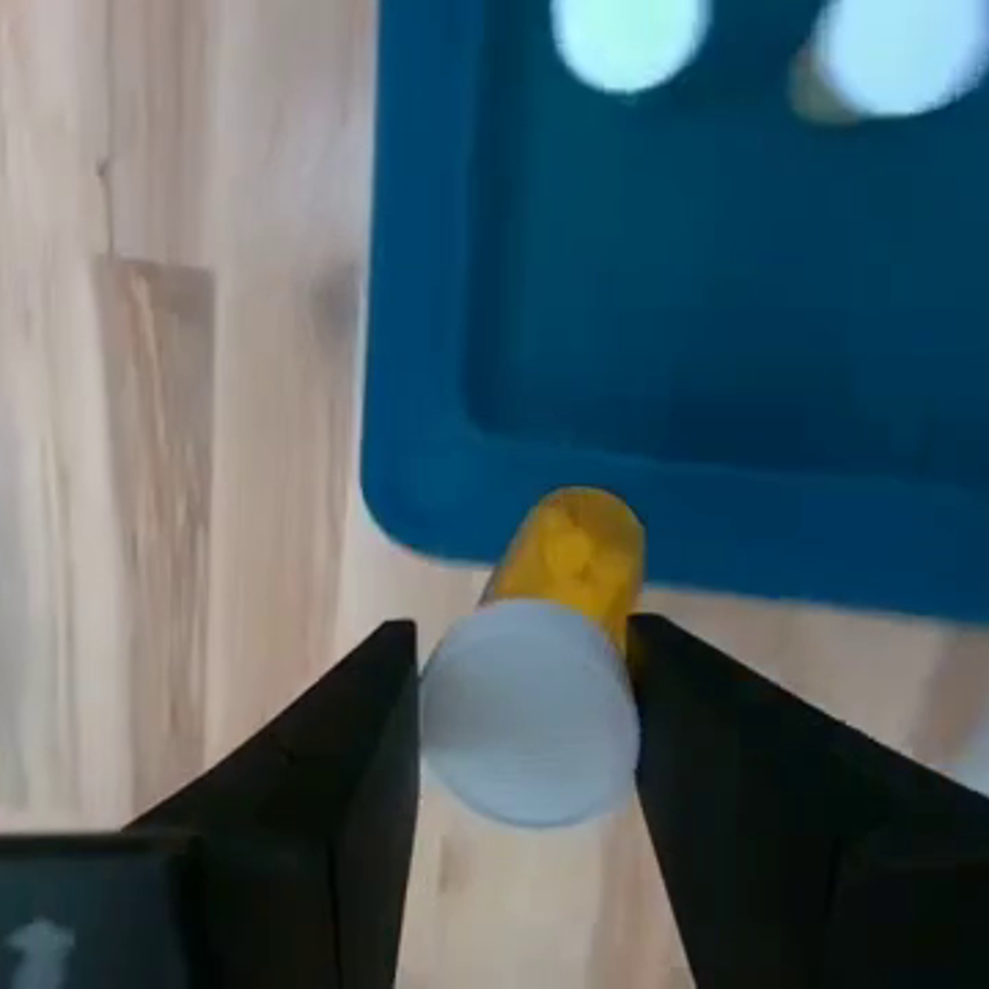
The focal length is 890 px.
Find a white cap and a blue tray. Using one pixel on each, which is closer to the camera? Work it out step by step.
White cap: pixel (528, 704), depth ~ 9.7 cm
Blue tray: pixel (907, 344), depth ~ 23.4 cm
Compare the depths: 9.7 < 23.4
Closer to the camera: white cap
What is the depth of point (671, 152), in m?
0.228
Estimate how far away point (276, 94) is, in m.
0.241
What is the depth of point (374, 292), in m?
0.187
